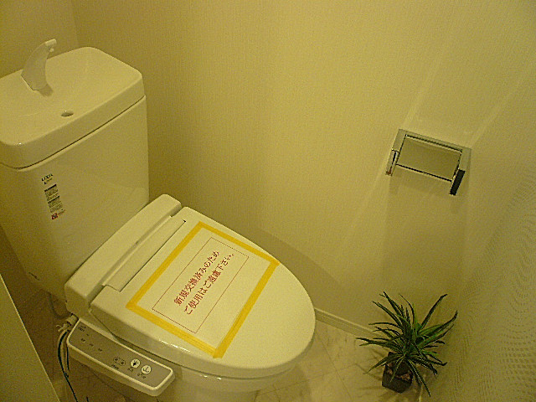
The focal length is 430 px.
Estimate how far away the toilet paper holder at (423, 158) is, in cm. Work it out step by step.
Endpoints: (390, 148), (466, 172)
Physical span: about 17.8 cm
Span in pixels = sqrt((466 - 390)^2 + (172 - 148)^2) = 80 px
Distance = focal length * physical span / span in pixels = 430 * 17.8 / 80 = 95.7 cm
